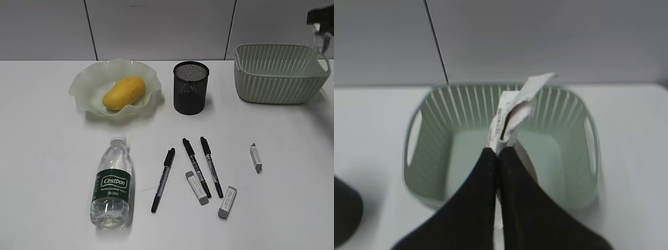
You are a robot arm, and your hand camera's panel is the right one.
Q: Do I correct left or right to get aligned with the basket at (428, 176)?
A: left
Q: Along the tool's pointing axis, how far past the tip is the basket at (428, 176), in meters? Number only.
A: 0.145
